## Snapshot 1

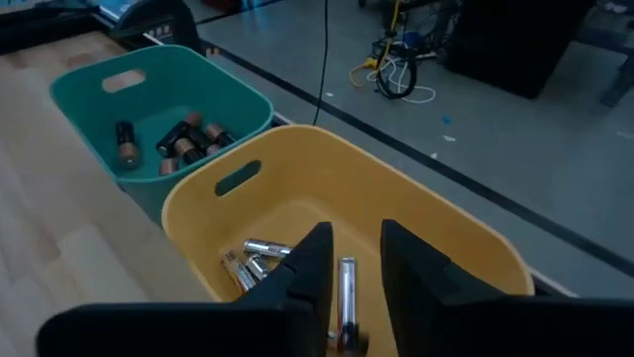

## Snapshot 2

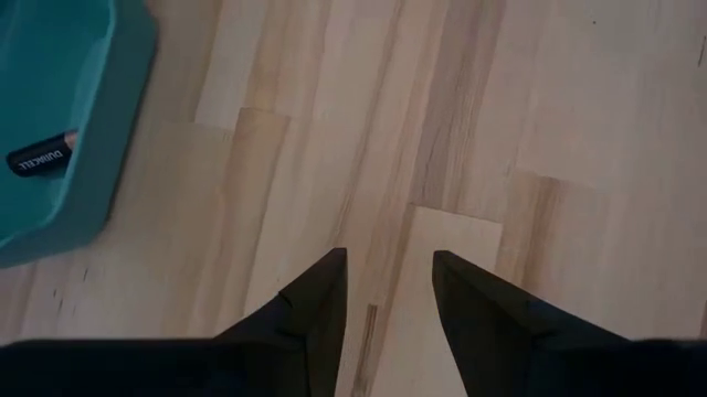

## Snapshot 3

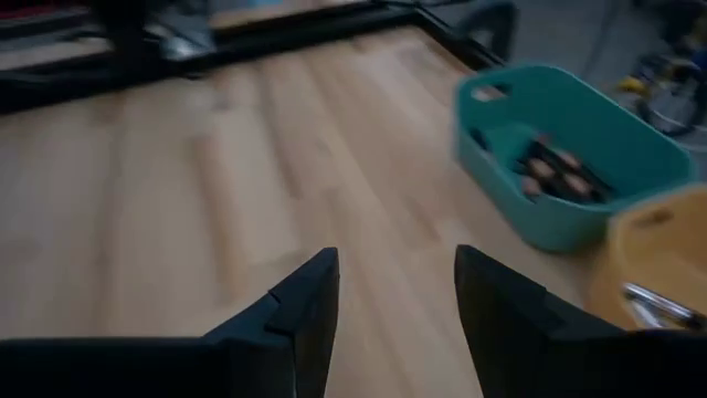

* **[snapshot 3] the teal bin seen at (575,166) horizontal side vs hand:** right
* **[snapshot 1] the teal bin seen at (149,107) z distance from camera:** 28.0 cm
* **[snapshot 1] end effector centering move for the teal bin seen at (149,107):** left: 16.0 cm, up: 1.6 cm
